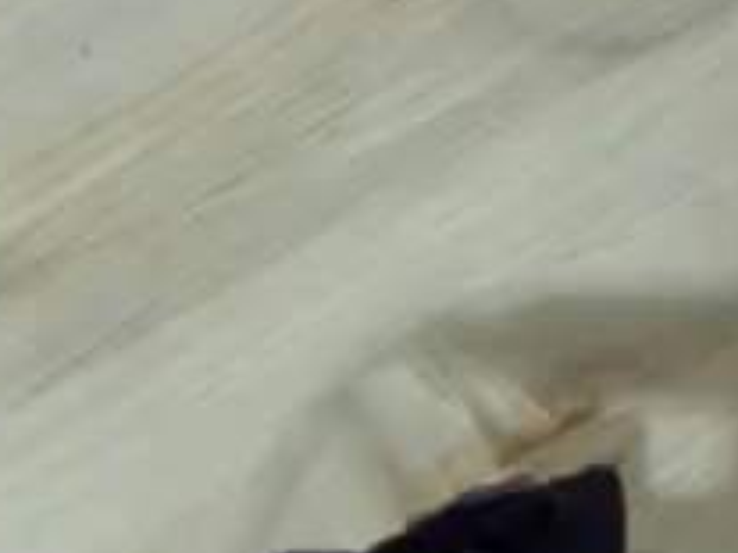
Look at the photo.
how far away is the spot at pixel (197,519) from the spot at pixel (344,308)
Use mm.
Just about 79 mm.
Quick check: how far is the spot at pixel (668,233) from the spot at pixel (12,476) (mm)?
The distance is about 217 mm.
Could you work out the distance between the spot at pixel (411,226) and the spot at pixel (411,198) (mm)?
9 mm
Does the spot at pixel (411,226) fall at a range of less than 800 mm from the camera? Write 1 for yes and 0 for no.
1
